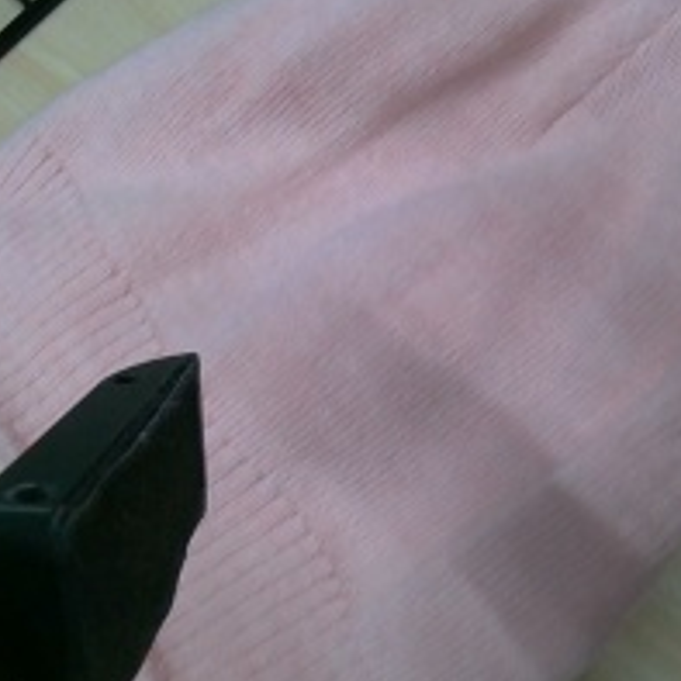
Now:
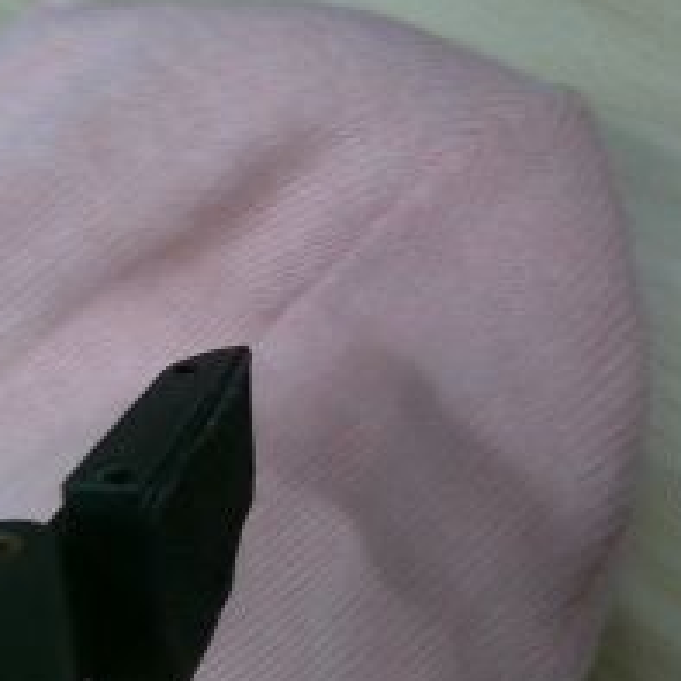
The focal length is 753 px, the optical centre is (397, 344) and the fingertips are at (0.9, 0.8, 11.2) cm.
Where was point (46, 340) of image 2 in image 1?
[364, 148]
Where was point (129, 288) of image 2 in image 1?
[437, 105]
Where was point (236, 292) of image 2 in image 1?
[519, 108]
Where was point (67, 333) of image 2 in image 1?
[380, 144]
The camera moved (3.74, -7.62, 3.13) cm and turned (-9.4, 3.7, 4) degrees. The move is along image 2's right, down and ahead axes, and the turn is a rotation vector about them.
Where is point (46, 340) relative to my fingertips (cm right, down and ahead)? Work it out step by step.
Same point in image 1: (364, 148)
Lens distortion: small
Without the rotation = (364, 148) rotated by (9.4, -3.7, -4) degrees = (293, 12)
Parallax in y = 12 − 340 = -328 px
Pixels from centre = 12 − 344 = -332 px
Depth = (focal length × move down − pixels from centre × move ahead) ÷ parallax = (753 × (-7.62) − (-332) × 3.13) ÷ (-328) = (-5737.86 − (-1039.16)) ÷ (-328) = -4698.7 ÷ (-328) = 14.3 cm
Right of the camera = (x − centre x) × depth ÷ focal length = (46 − 397) × 14.3 ÷ 753 = -6.7 cm
Down from the camera = (y − centre y) × depth ÷ focal length = (340 − 344) × 14.3 ÷ 753 = -0.1 cm
From the fingertips = (right, down, depth) − fingertips = (-6.7, -0.1, 14.3) − (0.9, 0.8, 11.2) = (-7.6, -0.9, 3.1) cm
Would closing now pinch that exact spot? no
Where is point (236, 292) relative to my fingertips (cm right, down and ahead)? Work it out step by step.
Same point in image 1: (519, 108)
Lens distortion: small
Without the rotation = (519, 108) rotated by (9.4, -3.7, -4) degrees = (454, -41)
Parallax in y = -41 − 292 = -333 px
Pixels from centre = -41 − 344 = -385 px
Depth = (focal length × move down − pixels from centre × move ahead) ÷ parallax = (753 × (-7.62) − (-385) × 3.13) ÷ (-333) = (-5737.86 − (-1205.05)) ÷ (-333) = -4532.81 ÷ (-333) = 13.6 cm
Right of the camera = (x − centre x) × depth ÷ focal length = (236 − 397) × 13.6 ÷ 753 = -2.9 cm
Down from the camera = (y − centre y) × depth ÷ focal length = (292 − 344) × 13.6 ÷ 753 = -0.9 cm
From the fingertips = (right, down, depth) − fingertips = (-2.9, -0.9, 13.6) − (0.9, 0.8, 11.2) = (-3.8, -1.7, 2.4) cm
Would closing now pinch that exact spot? no
